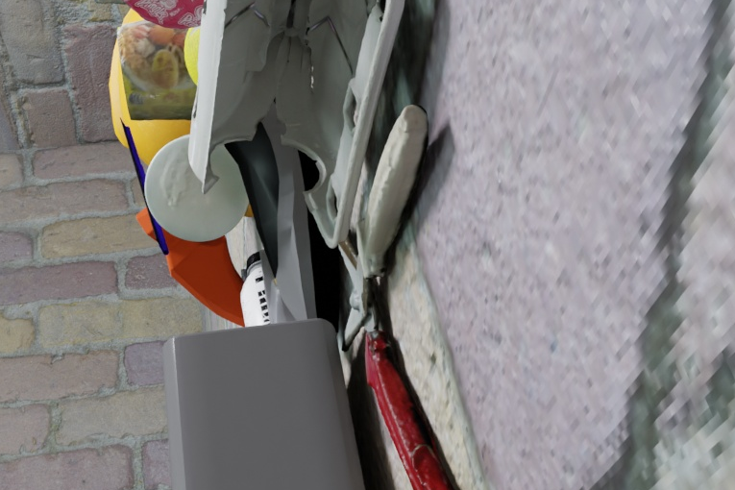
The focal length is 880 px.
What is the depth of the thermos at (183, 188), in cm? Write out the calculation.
Opposite edges: (189, 135), (189, 241)
Actual span across the view ≈ 7.7 cm
Span in the image = 241 − 135 = 106 px
Depth = focal length × actual span ÷ span in the image = 880 × 7.7 ÷ 106 = 63.9 cm
